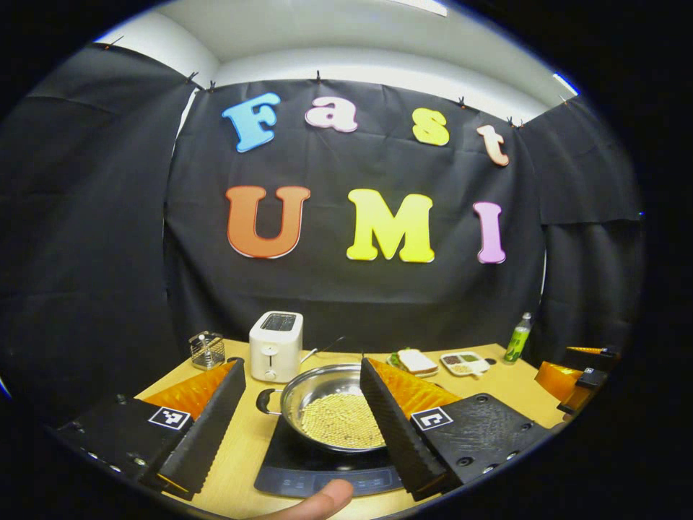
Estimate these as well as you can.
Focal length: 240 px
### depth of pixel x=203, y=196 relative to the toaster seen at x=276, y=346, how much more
~0.248 m

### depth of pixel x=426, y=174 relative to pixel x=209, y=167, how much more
~0.153 m

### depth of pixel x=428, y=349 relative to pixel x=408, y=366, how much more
~0.276 m

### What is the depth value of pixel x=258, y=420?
~0.333 m

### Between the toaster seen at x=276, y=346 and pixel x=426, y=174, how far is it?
~0.913 m

